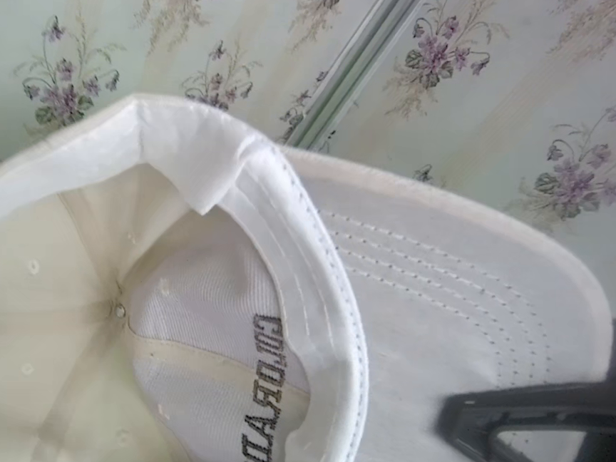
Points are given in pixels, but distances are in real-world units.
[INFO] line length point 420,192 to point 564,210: 595 mm.
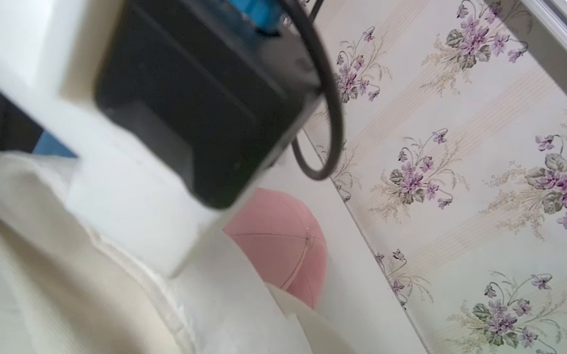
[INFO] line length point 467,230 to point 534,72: 218 mm.
